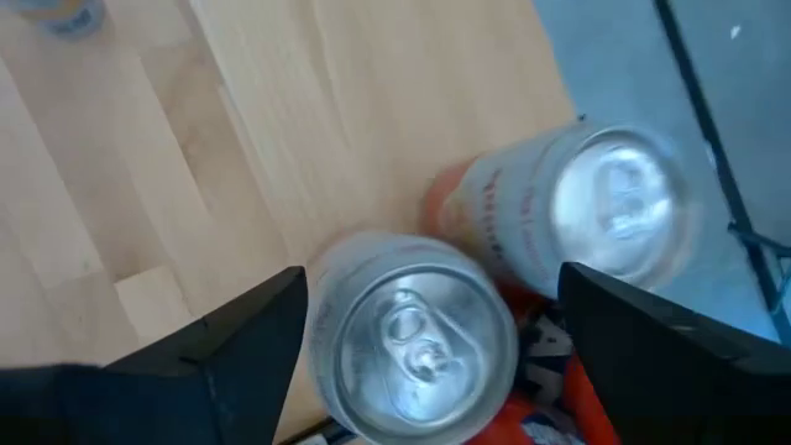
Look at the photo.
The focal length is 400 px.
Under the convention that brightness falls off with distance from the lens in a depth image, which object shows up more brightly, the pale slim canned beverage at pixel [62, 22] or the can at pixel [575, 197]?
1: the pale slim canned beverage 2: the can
2
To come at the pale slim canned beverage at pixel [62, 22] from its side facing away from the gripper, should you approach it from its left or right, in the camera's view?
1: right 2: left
2
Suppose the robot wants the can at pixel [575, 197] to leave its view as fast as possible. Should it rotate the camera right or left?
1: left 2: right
1
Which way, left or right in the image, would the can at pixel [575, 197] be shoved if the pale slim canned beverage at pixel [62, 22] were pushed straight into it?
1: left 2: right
2
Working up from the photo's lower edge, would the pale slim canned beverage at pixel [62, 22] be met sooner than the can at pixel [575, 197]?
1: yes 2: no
2
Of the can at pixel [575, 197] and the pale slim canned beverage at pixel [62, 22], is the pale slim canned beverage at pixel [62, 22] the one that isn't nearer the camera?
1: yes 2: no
1
